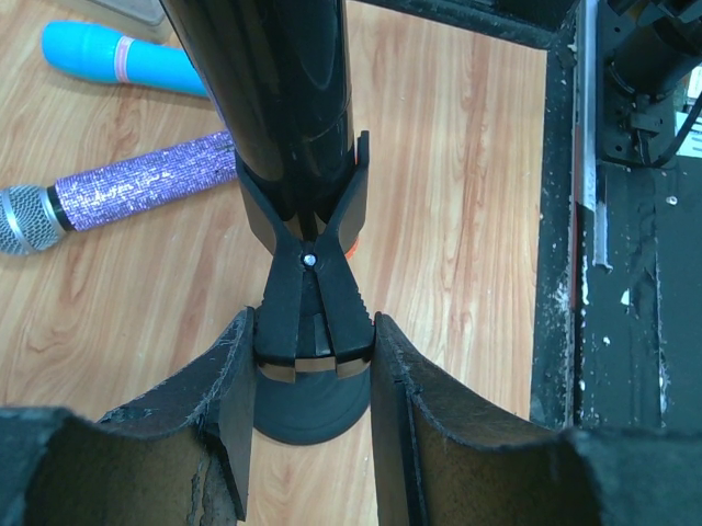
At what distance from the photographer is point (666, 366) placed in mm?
388

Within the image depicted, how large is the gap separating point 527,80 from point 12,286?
1.591 ft

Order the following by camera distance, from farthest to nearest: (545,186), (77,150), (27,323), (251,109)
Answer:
1. (545,186)
2. (77,150)
3. (27,323)
4. (251,109)

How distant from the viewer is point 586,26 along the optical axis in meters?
0.497

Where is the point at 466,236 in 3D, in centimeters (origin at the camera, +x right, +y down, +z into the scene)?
(9.7, -2.3, 40.7)

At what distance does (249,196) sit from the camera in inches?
5.95

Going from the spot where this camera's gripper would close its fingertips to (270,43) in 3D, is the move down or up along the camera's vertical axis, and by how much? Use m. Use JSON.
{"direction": "up", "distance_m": 0.065}

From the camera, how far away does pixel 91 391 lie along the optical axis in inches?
12.79

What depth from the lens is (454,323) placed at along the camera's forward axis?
1.249 feet

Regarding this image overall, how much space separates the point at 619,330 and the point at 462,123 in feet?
0.726

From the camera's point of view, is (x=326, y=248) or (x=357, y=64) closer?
(x=326, y=248)

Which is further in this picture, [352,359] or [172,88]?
[172,88]

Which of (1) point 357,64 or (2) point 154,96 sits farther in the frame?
(1) point 357,64

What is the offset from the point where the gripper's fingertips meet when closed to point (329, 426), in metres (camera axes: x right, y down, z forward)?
(-0.004, 0.099, 0.189)

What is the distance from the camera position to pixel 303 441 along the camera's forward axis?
0.334 m

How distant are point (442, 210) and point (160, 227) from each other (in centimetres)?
23.4

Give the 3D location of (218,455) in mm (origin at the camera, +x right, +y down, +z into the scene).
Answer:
(-20, 30, 71)

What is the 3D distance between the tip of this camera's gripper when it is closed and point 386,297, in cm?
23.4

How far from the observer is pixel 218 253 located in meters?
0.371

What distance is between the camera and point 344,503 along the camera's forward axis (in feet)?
1.076

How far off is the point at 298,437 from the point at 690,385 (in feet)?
1.013

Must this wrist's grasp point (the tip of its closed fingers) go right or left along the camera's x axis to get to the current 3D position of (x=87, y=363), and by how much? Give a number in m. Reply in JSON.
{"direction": "left", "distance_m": 0.180}

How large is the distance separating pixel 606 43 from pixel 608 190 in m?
0.161

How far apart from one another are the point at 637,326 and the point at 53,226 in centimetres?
45.9

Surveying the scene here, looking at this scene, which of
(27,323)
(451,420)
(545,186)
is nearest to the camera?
(451,420)

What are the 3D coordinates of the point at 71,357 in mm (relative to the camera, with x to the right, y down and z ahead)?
(-203, 69, 330)

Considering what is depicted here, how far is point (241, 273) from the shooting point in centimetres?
36.8
